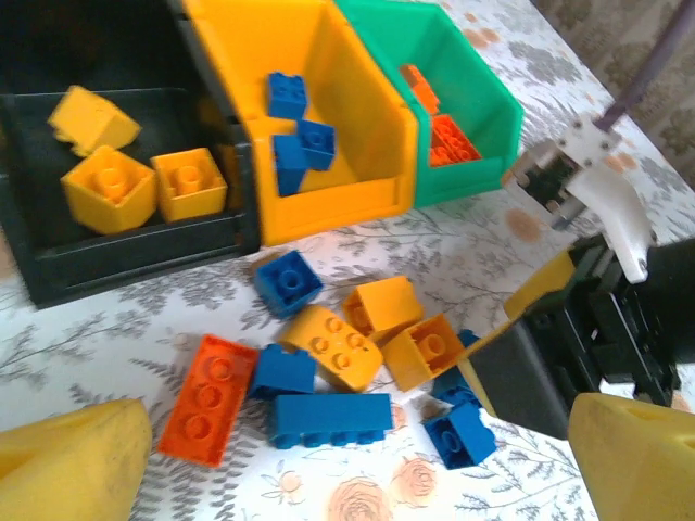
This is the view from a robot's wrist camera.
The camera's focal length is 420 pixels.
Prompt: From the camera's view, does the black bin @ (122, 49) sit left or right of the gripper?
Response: Left

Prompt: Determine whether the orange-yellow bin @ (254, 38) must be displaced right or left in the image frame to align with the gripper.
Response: Right

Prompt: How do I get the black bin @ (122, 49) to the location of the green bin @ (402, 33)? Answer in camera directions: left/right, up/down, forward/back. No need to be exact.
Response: Right 0.21 m / up 0.07 m / forward 0.10 m

